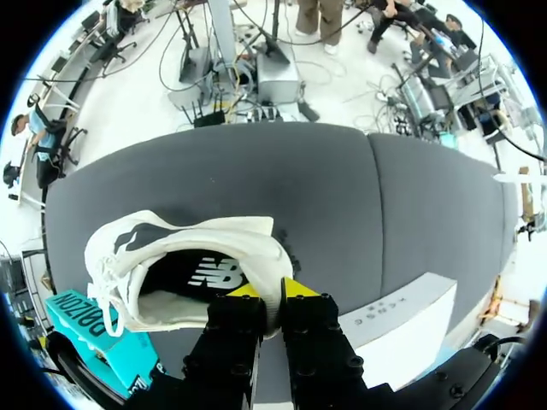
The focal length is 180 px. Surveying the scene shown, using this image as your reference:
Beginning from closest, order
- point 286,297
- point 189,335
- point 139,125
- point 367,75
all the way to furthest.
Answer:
1. point 286,297
2. point 189,335
3. point 139,125
4. point 367,75

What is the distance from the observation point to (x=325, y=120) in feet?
3.641

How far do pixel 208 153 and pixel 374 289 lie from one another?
0.425 metres

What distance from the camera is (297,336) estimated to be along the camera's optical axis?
0.215 feet

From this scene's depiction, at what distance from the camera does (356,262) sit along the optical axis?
30.5 cm

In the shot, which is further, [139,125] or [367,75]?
[367,75]

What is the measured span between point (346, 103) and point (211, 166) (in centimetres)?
129.6

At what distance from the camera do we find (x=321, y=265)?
302mm

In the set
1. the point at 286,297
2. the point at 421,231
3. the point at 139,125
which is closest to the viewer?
the point at 286,297

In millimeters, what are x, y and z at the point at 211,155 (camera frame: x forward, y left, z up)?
(305, 114, 98)

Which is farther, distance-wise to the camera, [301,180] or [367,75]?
[367,75]

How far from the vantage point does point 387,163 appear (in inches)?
12.63

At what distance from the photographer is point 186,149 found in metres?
0.304

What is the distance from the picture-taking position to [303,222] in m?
0.305

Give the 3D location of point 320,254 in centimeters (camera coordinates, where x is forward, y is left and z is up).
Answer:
(30.3, -8.1, -7.8)

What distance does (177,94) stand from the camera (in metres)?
0.744

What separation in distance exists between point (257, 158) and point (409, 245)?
37.1 cm

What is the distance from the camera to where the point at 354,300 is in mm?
301

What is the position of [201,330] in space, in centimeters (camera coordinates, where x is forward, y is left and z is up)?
(28.4, 14.7, -24.3)

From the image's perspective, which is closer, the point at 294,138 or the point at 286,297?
the point at 286,297

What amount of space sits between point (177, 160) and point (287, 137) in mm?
214

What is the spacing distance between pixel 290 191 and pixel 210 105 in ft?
3.257

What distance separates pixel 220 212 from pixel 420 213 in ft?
1.420
